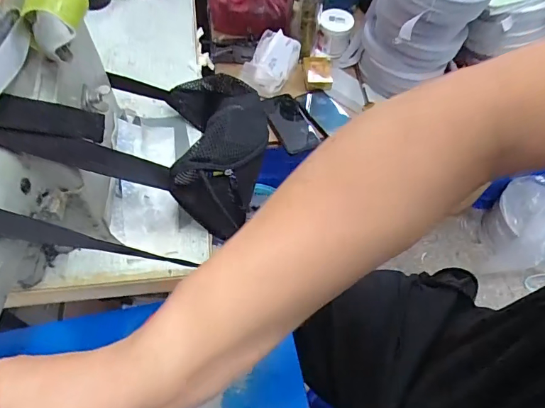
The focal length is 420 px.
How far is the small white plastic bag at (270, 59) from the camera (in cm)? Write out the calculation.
Endpoints: (295, 39), (259, 95)
True size ≈ 14.9 cm
Apparent size = sqrt((295 - 259)^2 + (95 - 39)^2) = 67 px
Distance = focal length * true size / apparent size = 420 * 14.9 / 67 = 93.4 cm
